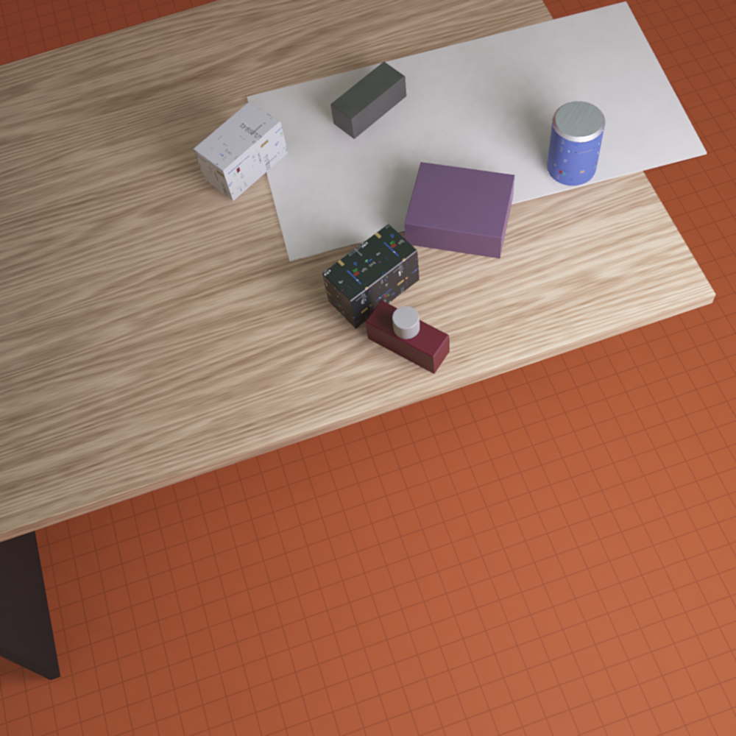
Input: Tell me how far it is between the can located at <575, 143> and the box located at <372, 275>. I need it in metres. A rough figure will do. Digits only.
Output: 0.3
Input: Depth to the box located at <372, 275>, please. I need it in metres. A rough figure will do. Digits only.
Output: 1.4
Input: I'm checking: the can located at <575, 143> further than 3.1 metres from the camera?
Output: no
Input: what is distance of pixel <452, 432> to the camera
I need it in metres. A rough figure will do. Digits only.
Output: 2.1
